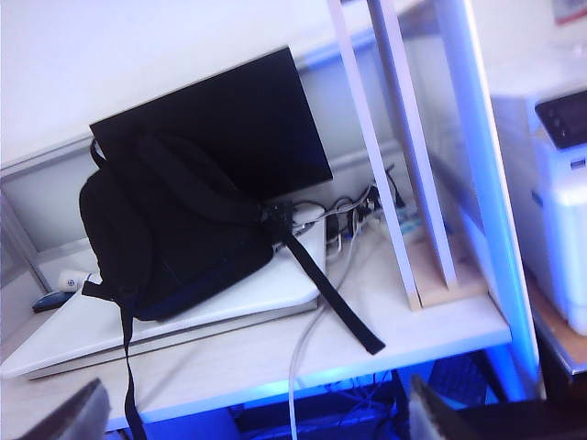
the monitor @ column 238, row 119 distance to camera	1005mm
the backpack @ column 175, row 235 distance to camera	880mm
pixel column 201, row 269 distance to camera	830mm
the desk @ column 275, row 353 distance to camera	718mm
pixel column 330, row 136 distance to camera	1150mm
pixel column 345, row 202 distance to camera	1146mm
